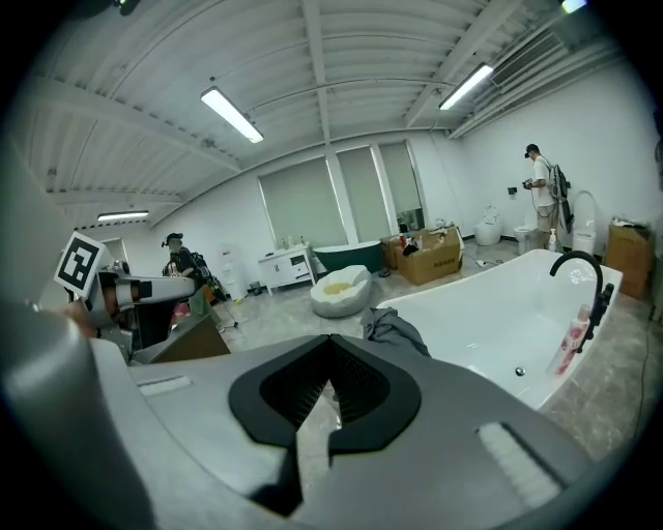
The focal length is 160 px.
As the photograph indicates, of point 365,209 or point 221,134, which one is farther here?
point 365,209

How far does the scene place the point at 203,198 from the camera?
3.009m

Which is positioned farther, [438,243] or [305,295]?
[305,295]

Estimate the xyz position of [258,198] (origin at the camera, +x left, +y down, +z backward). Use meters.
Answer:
(1.583, -1.323, -3.080)

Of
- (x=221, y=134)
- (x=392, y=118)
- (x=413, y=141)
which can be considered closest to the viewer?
(x=221, y=134)

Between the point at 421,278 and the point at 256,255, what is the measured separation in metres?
3.216

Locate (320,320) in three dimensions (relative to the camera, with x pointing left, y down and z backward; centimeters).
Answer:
(13.2, 72.3, -177.8)

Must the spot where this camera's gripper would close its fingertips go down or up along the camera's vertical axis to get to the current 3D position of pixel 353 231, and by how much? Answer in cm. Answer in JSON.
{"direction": "up", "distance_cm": 64.4}

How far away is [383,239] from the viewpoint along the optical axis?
286.2cm

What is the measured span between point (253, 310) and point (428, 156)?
470.2 cm

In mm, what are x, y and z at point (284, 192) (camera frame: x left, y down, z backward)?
(1019, -1449, -3139)

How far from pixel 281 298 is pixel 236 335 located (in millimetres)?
1064

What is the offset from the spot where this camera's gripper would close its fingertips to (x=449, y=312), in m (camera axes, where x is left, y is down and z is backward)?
(-0.664, 0.243, -0.628)

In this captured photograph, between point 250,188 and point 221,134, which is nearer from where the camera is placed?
point 221,134

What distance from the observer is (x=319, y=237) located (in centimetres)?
334.4

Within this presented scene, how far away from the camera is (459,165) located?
2706 millimetres

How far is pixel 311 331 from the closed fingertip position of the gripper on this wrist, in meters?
1.676

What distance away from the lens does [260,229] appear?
10.531ft

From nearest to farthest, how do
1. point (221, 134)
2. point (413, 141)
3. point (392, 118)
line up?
point (221, 134) → point (392, 118) → point (413, 141)

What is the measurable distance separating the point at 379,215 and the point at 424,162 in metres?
1.591

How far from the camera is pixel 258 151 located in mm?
2567

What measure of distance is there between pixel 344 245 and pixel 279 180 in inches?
78.52

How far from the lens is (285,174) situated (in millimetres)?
3053

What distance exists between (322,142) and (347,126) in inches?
22.83

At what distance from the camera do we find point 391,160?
9.689 feet

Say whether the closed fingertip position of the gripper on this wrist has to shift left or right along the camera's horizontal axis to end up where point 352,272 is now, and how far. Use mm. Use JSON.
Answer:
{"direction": "right", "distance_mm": 303}

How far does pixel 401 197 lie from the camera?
3.123 m
